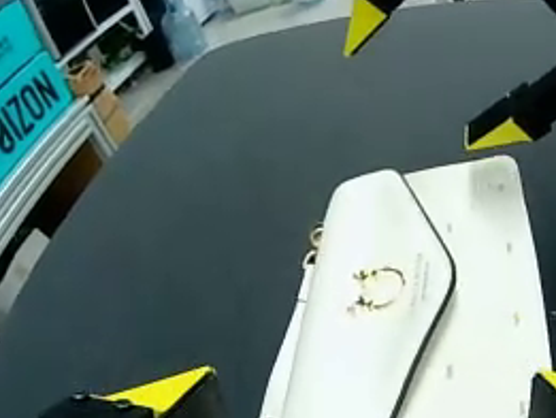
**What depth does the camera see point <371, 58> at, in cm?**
Close to 54.9 cm.

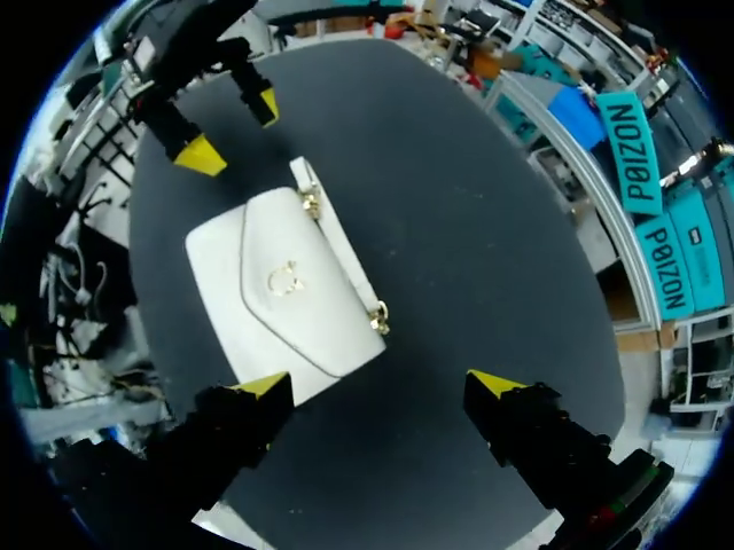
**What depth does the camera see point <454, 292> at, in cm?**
Close to 27.2 cm.

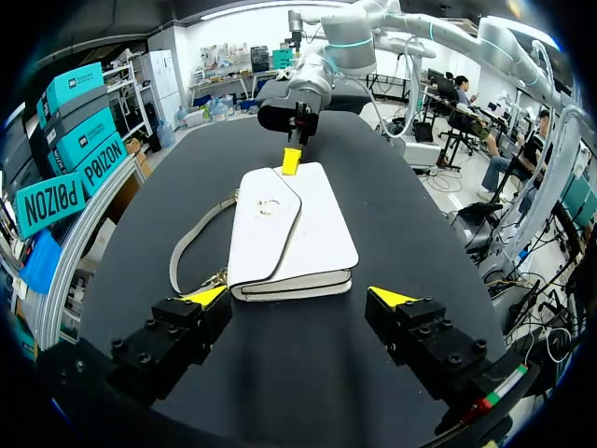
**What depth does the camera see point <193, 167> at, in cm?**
Close to 44.4 cm.

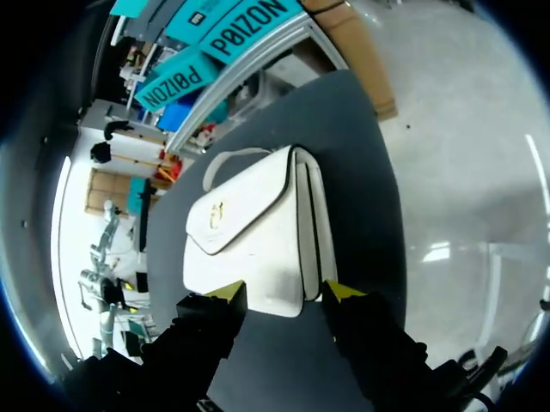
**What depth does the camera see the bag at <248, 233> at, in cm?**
Close to 14.3 cm.

